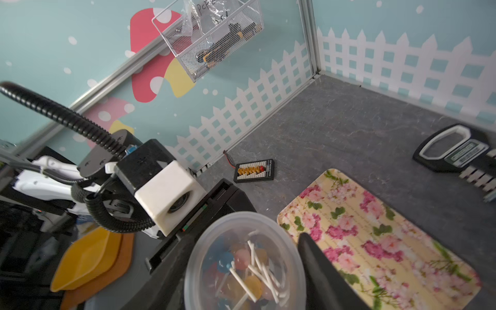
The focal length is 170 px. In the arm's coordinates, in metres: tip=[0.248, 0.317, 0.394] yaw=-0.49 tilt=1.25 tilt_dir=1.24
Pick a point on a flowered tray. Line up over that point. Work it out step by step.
Flowered tray: pixel (400, 270)
Where the gripper would land: (245, 249)
Offset right in the image: about 0.147 m
Offset up in the image: about 0.041 m (measured parallel to the ground, though from here the point appears below the landing spot)
Image right, in the arm's axes = (cos(yaw), sin(yaw)) = (cos(-0.49), sin(-0.49)) = (0.882, -0.471)
Image up, in the arm's axes = (-sin(yaw), cos(yaw)) = (0.471, 0.882)
Move = offset right * image right + offset up * image up = 0.147 * (0.882, -0.471) + 0.041 * (0.471, 0.882) = (0.149, -0.033) m
Target = tip + move = (0.248, 0.317) + (0.149, -0.033) = (0.397, 0.284) m
Length of the move = sqrt(0.149^2 + (-0.033)^2) = 0.153 m
Already lined up (within 0.02 m)? 0.153 >= 0.02, so no
